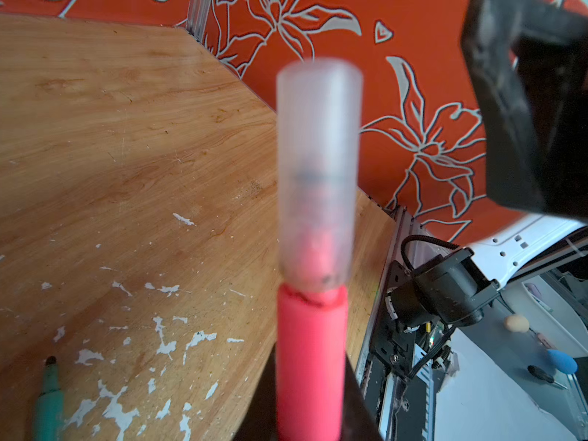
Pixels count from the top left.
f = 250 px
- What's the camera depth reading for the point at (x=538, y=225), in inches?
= 12.2
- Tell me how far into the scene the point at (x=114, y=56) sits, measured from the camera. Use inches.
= 17.4
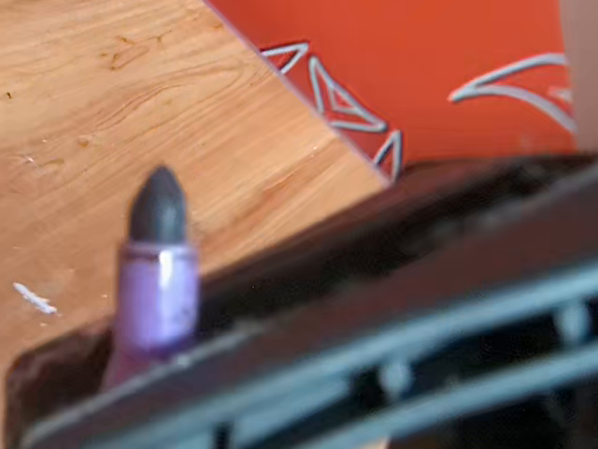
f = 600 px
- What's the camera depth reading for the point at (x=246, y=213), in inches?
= 19.0
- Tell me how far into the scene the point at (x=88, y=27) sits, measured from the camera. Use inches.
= 19.8
